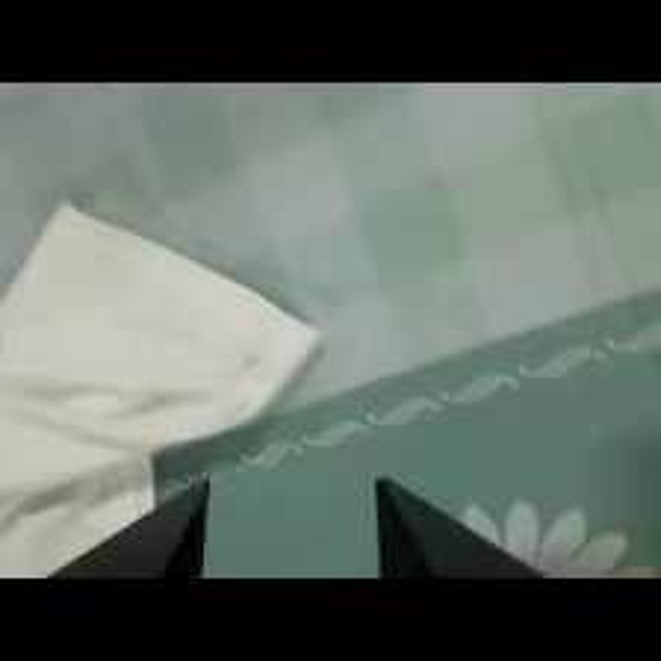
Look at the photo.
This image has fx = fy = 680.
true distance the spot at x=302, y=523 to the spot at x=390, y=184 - 18.0 centimetres
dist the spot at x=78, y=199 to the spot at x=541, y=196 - 23.2 centimetres
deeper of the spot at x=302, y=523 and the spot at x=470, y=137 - the spot at x=302, y=523
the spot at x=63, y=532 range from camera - 42.1 centimetres
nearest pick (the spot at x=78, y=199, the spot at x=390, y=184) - the spot at x=390, y=184
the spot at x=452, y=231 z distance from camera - 30.0 centimetres
